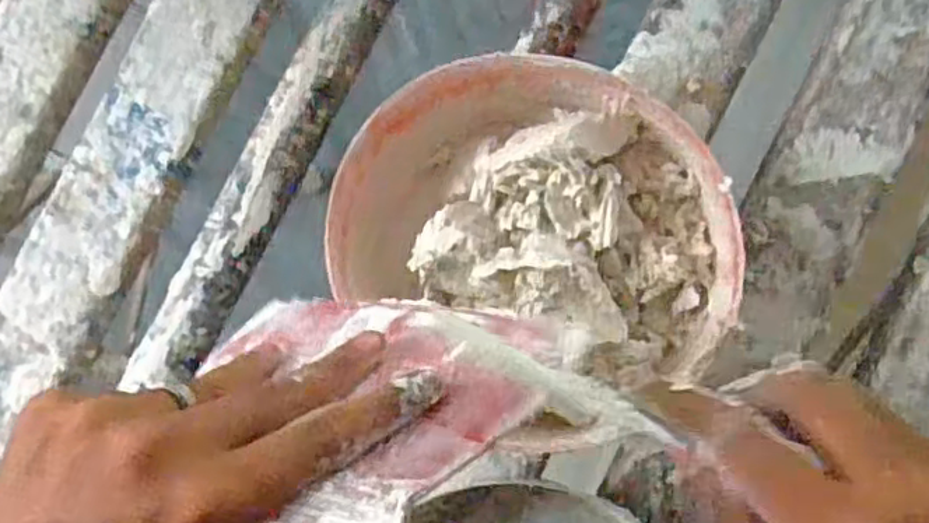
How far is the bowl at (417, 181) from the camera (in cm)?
46.2
